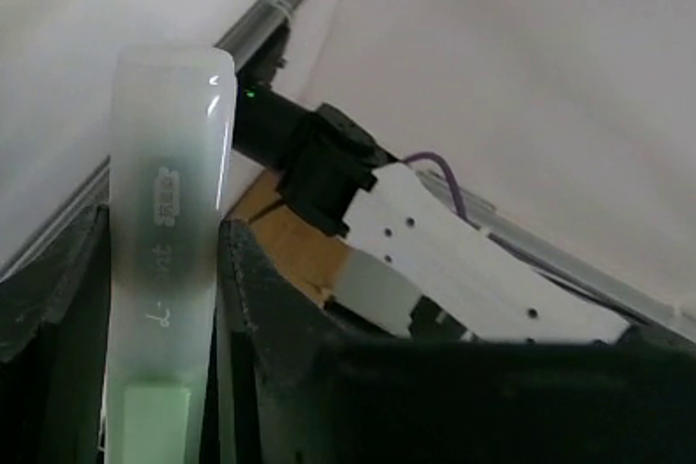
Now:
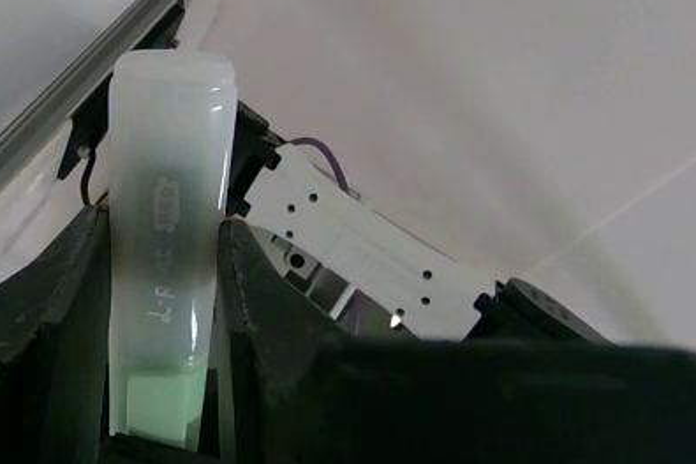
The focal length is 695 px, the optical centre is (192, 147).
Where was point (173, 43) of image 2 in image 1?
[280, 63]
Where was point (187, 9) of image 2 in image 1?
[293, 28]
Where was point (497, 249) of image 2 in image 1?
[657, 265]
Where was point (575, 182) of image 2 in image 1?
out of view
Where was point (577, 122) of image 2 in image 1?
out of view
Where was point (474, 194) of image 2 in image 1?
[625, 205]
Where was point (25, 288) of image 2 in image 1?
on the gripper
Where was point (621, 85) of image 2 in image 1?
out of view
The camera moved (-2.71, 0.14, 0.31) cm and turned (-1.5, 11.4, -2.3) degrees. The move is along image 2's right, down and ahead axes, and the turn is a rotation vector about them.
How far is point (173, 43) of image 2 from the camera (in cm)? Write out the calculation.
In image 1: (280, 63)
Lens distortion: small
Without the rotation = (280, 63) rotated by (1.5, -11.4, 2.3) degrees = (145, 46)
Shift in x = 145 - 173 = -28 px
Pixels from centre = 145 - 192 = -47 px
Depth = (focal length * move right - pixels from centre * move ahead) / shift = (695 * (-2.71) - (-47) * 0.31) / (-28) = (-1883.45 - (-14.57)) / (-28) = -1868.88 / (-28) = 66.7 cm
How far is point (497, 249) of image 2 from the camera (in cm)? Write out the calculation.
In image 1: (657, 265)
Lens distortion: too large to triangulate
Depth ≈ 90.8 cm
